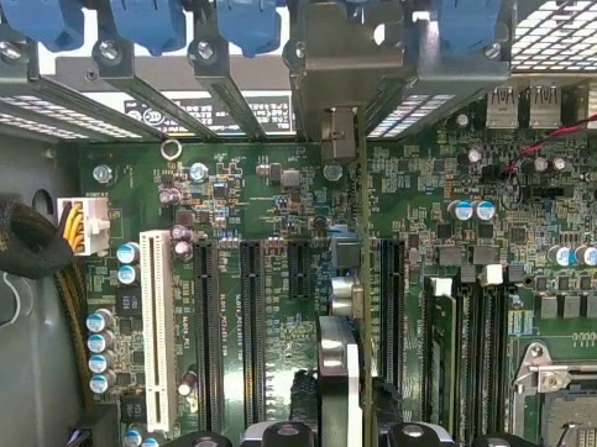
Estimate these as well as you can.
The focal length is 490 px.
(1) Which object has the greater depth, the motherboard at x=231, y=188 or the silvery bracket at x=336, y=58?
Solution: motherboard
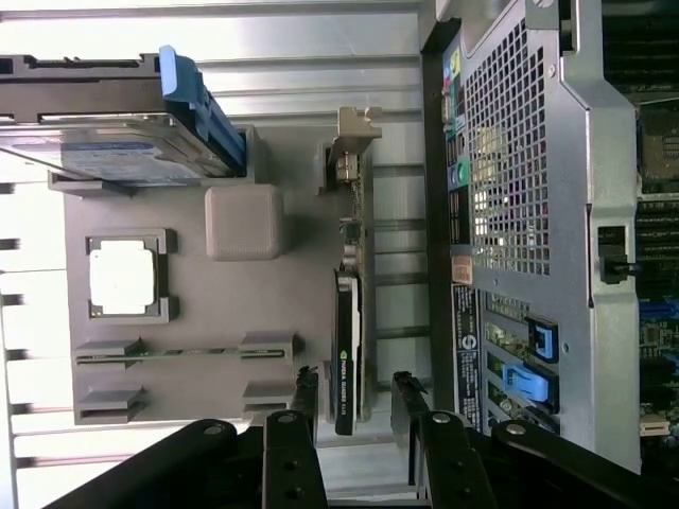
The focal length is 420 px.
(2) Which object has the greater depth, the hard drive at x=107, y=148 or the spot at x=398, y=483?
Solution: spot at x=398, y=483
